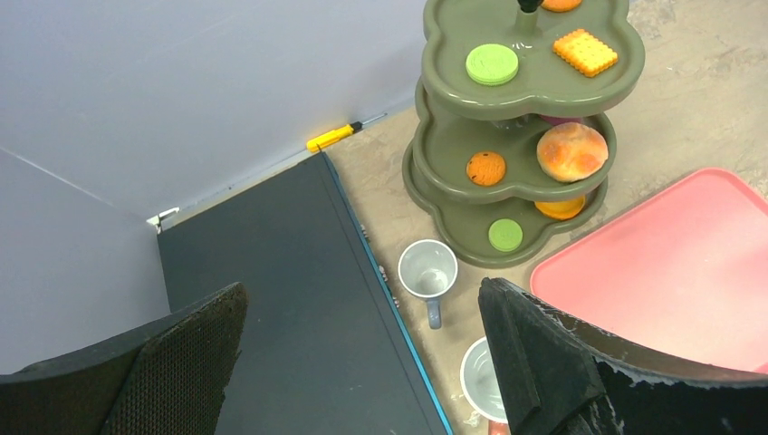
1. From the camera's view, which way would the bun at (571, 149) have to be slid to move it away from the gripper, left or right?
right
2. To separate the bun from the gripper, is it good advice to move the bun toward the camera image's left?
no
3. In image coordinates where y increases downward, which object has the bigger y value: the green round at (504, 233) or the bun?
the green round
